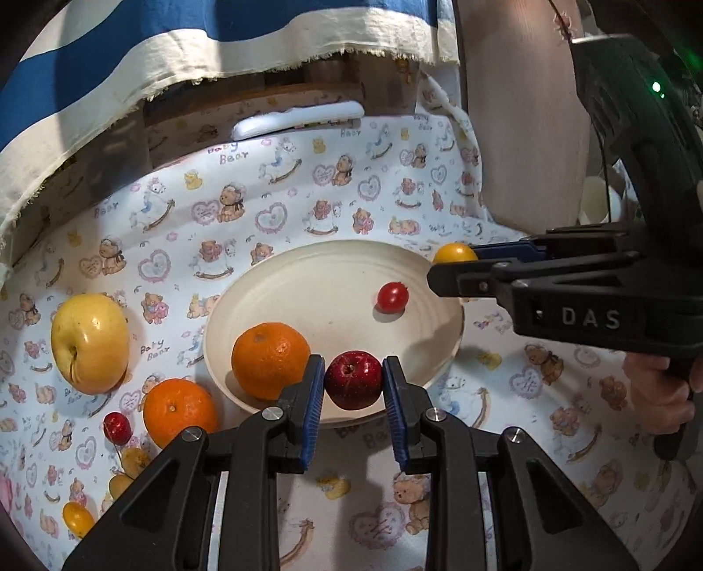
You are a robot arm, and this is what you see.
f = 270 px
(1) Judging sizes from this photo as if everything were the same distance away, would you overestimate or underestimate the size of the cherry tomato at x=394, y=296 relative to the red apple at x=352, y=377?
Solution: Underestimate.
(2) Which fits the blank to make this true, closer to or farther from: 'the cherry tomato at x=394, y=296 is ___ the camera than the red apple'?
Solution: Farther from.
